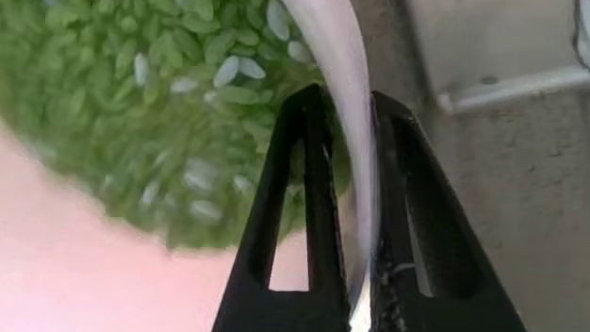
Of the two, the surface at x=584, y=161 and the surface at x=516, y=284, which is closest to the camera? Return JSON.
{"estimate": "surface at x=516, y=284"}

Depth estimate for the surface at x=486, y=155, please. I need it in millimetres. Return JSON.
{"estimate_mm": 322}

Looking at this photo, is the surface at x=585, y=331 farther from the camera than the surface at x=419, y=11? Return JSON.
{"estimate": false}

Find the distance between the surface at x=535, y=256 and the camera. I need it in millimetres. Return JSON.
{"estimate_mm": 264}

Distance of the surface at x=7, y=296 from camera < 94 mm? Return JSON.
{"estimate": false}

